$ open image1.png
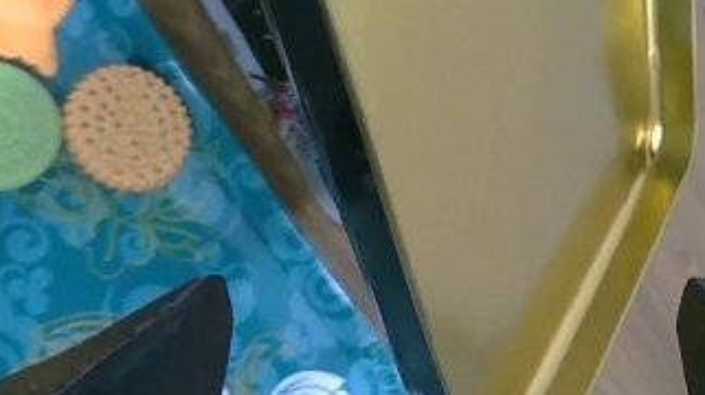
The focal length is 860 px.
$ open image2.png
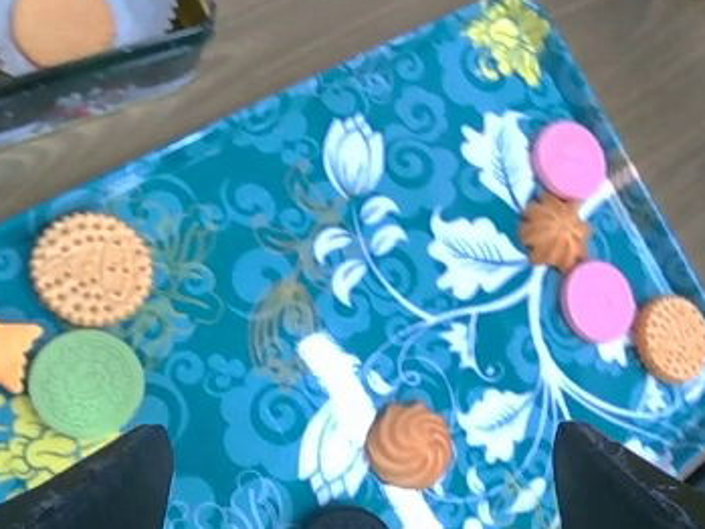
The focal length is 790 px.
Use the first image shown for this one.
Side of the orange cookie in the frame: left.
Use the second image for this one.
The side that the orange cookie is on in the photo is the left.
